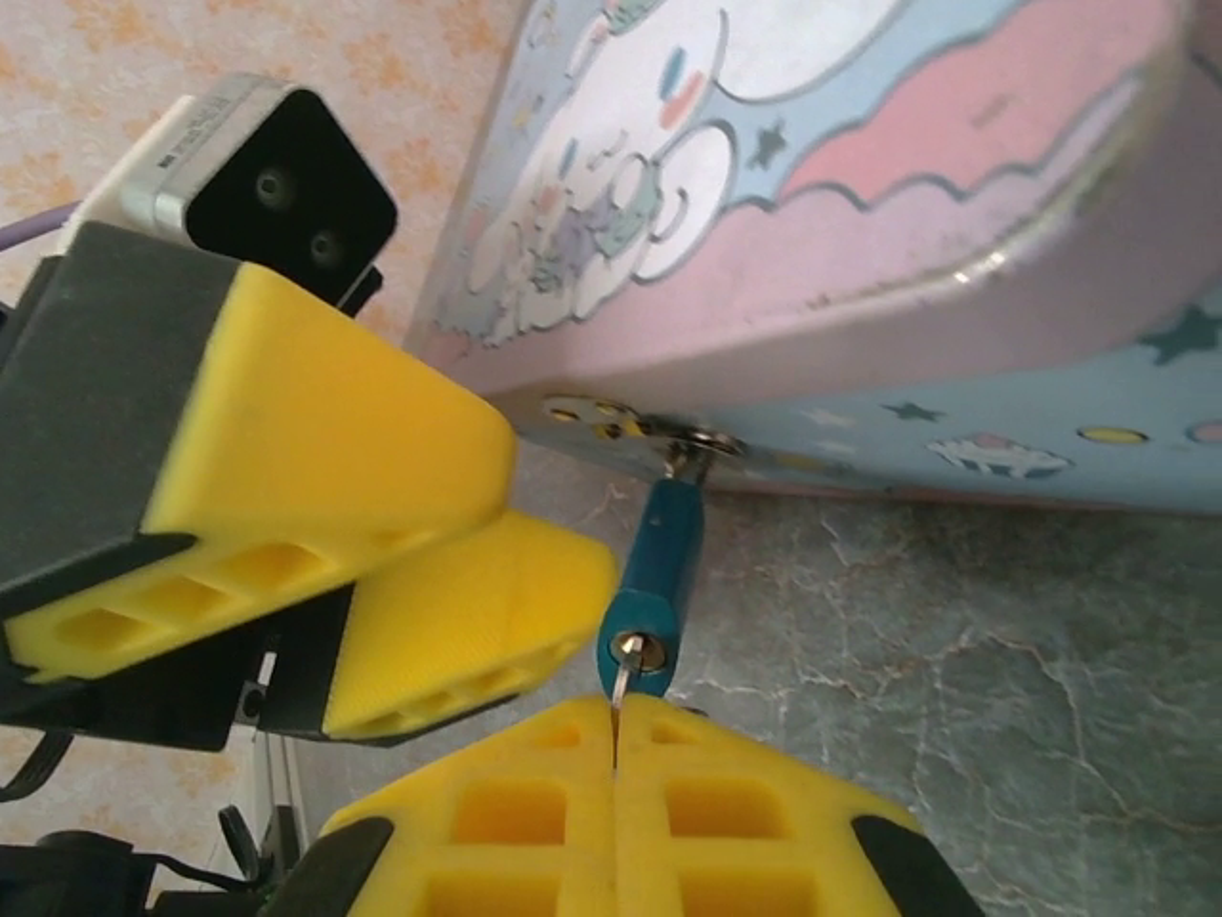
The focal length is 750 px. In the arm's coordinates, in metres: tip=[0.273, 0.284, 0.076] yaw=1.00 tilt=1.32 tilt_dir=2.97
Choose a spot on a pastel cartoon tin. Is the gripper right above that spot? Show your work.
Pastel cartoon tin: at (917, 249)
Spot straight below the gripper: (933, 792)
Gap right in the picture ≈ 0.062 m (measured in the arm's xy plane; from this camera angle, the point appears left of the landing spot)
Gap up in the picture ≈ 0.021 m
Picture right, in the arm's axes = (cos(yaw), sin(yaw)) = (cos(1.00), sin(1.00)) = (0.540, 0.841)
Picture up, in the arm's axes = (-sin(yaw), cos(yaw)) = (-0.841, 0.540)
Move = gap right · picture right + gap up · picture up = 0.062 · (0.540, 0.841) + 0.021 · (-0.841, 0.540) = (0.016, 0.063) m
Target = tip + move = (0.273, 0.284) + (0.016, 0.063) = (0.289, 0.347) m
Distance to move = √(0.016² + 0.063²) = 0.065 m
Lined up (within 0.02 m)? 0.065 ≥ 0.02, so no
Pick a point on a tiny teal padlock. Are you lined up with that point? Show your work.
Tiny teal padlock: at (650, 554)
Spot straight below the gripper: (933, 792)
Gap right in the picture ≈ 0.007 m (measured in the arm's xy plane; from this camera angle, the point appears left of the landing spot)
Gap up in the picture ≈ 0.023 m
Picture right, in the arm's axes = (cos(yaw), sin(yaw)) = (cos(1.00), sin(1.00)) = (0.540, 0.841)
Picture up, in the arm's axes = (-sin(yaw), cos(yaw)) = (-0.841, 0.540)
Move = gap right · picture right + gap up · picture up = 0.007 · (0.540, 0.841) + 0.023 · (-0.841, 0.540) = (-0.016, 0.018) m
Target = tip + move = (0.273, 0.284) + (-0.016, 0.018) = (0.257, 0.302) m
Distance to move = √((-0.016)² + 0.018²) = 0.024 m
Lined up (within 0.02 m)? 0.024 ≥ 0.02, so no
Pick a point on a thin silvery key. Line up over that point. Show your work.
Thin silvery key: at (625, 660)
Spot straight below the gripper: (933, 792)
Gap right in the picture ≈ -0.002 m
Gap up in the picture ≈ 0.011 m
Picture right, in the arm's axes = (cos(yaw), sin(yaw)) = (cos(1.00), sin(1.00)) = (0.540, 0.841)
Picture up, in the arm's axes = (-sin(yaw), cos(yaw)) = (-0.841, 0.540)
Move = gap right · picture right + gap up · picture up = -0.002 · (0.540, 0.841) + 0.011 · (-0.841, 0.540) = (-0.010, 0.004) m
Target = tip + move = (0.273, 0.284) + (-0.010, 0.004) = (0.263, 0.288) m
Distance to move = √((-0.010)² + 0.004²) = 0.011 m
Lined up already (within 0.02 m)? 0.011 < 0.02, so yes
